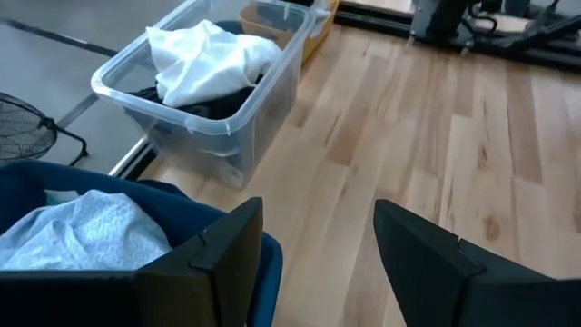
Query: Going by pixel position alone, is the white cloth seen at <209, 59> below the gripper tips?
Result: No.
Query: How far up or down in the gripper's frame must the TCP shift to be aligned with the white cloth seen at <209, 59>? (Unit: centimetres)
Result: Up: 5.5 centimetres.
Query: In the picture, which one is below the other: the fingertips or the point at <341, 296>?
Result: The point at <341, 296>.
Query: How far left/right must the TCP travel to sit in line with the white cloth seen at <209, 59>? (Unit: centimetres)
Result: Left: 10.9 centimetres.
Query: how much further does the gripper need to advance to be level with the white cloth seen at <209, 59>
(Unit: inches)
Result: 10.6 inches.
